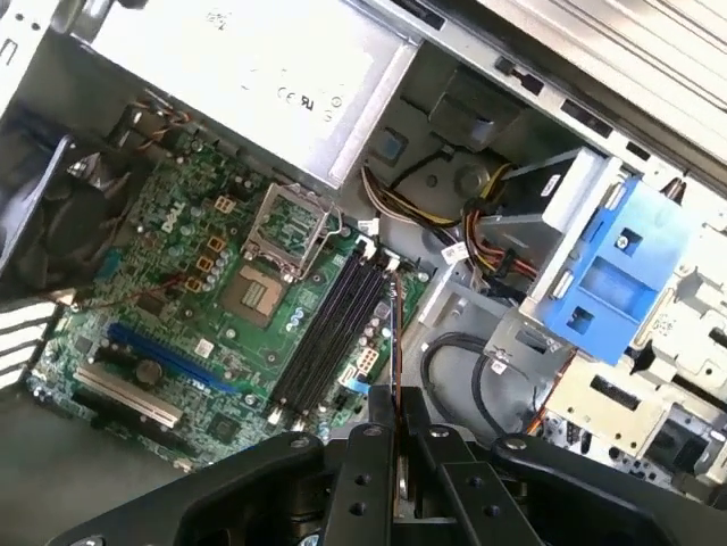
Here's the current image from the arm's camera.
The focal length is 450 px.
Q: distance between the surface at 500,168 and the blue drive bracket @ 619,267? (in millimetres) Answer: 145mm
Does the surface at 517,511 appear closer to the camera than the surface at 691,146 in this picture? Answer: Yes
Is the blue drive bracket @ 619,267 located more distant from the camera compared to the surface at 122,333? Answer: No
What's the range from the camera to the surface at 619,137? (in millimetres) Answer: 209mm
